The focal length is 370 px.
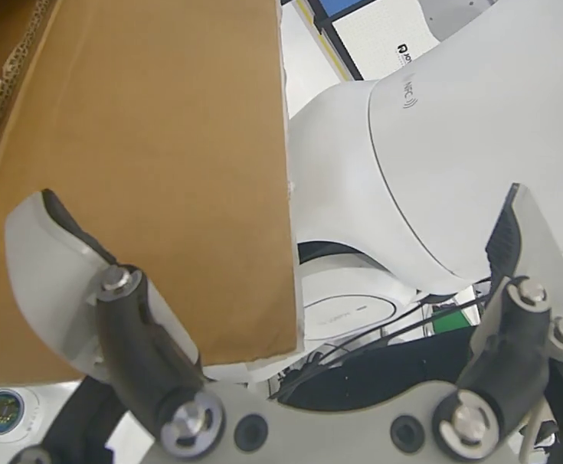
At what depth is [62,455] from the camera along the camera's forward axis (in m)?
0.079

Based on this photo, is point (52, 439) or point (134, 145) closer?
point (52, 439)

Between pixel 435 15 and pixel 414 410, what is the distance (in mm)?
579

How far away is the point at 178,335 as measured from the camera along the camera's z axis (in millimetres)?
91

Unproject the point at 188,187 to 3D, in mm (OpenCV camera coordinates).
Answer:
(-40, -19, 164)

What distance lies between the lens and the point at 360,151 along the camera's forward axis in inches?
11.59

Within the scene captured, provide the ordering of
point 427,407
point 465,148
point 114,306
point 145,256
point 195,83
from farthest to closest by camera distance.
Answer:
point 465,148, point 195,83, point 145,256, point 114,306, point 427,407

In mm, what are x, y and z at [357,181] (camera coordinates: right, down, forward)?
(61, -40, 294)

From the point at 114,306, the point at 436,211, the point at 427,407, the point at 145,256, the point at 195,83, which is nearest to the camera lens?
the point at 427,407

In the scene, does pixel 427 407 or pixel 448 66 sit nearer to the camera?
pixel 427 407

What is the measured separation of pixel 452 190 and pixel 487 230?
0.040m

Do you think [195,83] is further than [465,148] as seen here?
No

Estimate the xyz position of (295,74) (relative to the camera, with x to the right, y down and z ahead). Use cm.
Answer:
(8.3, -106.4, 238.4)

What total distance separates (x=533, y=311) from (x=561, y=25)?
0.214 m

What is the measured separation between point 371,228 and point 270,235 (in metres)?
0.158

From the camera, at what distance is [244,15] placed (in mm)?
197

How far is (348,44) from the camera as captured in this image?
3089mm

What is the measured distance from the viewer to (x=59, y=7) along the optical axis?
19.3cm

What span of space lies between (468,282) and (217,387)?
11.59 inches

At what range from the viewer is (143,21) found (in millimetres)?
193

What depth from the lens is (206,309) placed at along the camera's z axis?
0.493 ft

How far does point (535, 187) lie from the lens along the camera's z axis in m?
0.212

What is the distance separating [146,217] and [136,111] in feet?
0.176
